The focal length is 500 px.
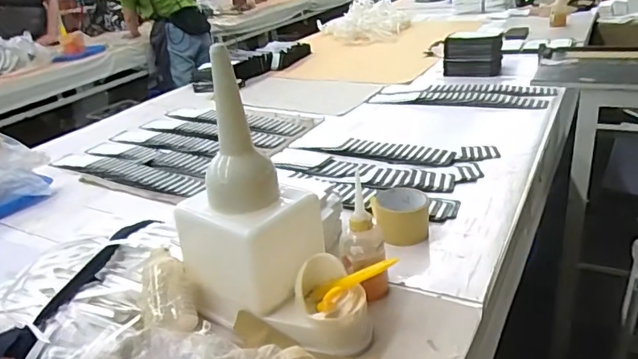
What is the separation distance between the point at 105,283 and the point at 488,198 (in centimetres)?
65.6

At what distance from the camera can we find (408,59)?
209.9 cm

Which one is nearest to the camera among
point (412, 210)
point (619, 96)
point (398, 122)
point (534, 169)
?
point (412, 210)

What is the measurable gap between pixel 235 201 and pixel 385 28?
2.25 m

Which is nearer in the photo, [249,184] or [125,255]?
[249,184]

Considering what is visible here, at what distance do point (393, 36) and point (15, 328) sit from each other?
7.614ft

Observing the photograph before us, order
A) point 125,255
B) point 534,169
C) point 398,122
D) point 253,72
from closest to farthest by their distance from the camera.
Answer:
point 125,255
point 534,169
point 398,122
point 253,72

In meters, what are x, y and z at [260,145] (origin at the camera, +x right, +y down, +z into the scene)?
(-0.150, -0.087, 1.269)

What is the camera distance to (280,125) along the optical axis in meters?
1.42

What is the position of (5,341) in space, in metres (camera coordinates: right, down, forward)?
(-0.368, 0.190, 0.579)

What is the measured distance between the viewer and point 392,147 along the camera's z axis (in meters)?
1.18

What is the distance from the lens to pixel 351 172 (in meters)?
1.06

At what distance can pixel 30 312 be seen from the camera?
25.02 inches

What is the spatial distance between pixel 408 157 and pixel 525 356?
712 mm

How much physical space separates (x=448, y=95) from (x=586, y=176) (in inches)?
18.69

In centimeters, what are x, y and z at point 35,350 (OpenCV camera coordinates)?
(-32.7, 19.7, 57.1)

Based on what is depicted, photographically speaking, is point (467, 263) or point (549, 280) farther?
point (549, 280)

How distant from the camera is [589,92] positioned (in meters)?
1.13

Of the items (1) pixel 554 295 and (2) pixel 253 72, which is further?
(2) pixel 253 72

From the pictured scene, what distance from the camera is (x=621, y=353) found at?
1170 millimetres

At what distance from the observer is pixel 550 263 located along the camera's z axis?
1.40 m

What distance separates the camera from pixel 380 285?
69.0cm

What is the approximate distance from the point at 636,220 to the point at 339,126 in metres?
1.51
